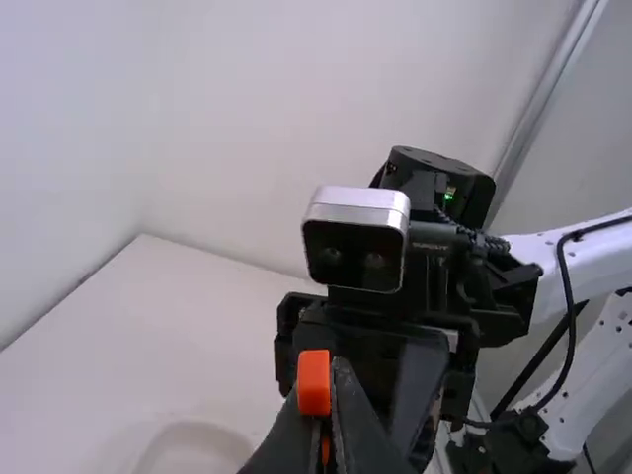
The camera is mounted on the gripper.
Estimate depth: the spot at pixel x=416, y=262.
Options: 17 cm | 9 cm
17 cm
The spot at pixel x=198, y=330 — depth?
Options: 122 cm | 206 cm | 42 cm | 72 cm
72 cm
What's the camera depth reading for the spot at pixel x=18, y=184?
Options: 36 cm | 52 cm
52 cm
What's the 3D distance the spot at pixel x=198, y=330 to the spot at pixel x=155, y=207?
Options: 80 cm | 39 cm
39 cm
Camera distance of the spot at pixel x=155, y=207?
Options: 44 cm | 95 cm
95 cm
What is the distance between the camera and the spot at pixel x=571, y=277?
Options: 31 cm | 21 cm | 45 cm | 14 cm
31 cm
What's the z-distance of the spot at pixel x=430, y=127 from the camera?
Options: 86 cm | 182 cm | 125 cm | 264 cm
86 cm
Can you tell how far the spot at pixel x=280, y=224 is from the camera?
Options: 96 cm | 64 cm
96 cm
